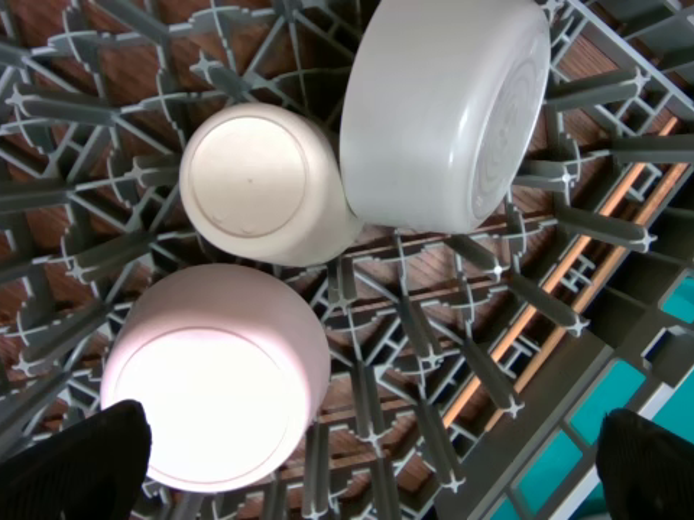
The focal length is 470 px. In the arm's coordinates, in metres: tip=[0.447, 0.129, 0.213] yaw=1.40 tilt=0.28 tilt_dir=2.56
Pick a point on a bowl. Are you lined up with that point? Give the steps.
Bowl: pixel (219, 360)
Where the gripper would land: (338, 253)
Gap right in the image ≈ -0.057 m
Gap up in the image ≈ -0.036 m
Image right, in the arm's axes = (cos(yaw), sin(yaw)) = (cos(1.40), sin(1.40)) = (0.170, 0.985)
Image up, in the arm's axes = (-sin(yaw), cos(yaw)) = (-0.985, 0.170)
Move = gap right · image right + gap up · image up = -0.057 · (0.170, 0.985) + (-0.036) · (-0.985, 0.170) = (0.026, -0.062) m
Goal = tip + move = (0.447, 0.129) + (0.026, -0.062) = (0.473, 0.067) m
Distance to move = √(0.026² + (-0.062)²) = 0.067 m
Lined up (within 0.02 m)? 0.067 ≥ 0.02, so no
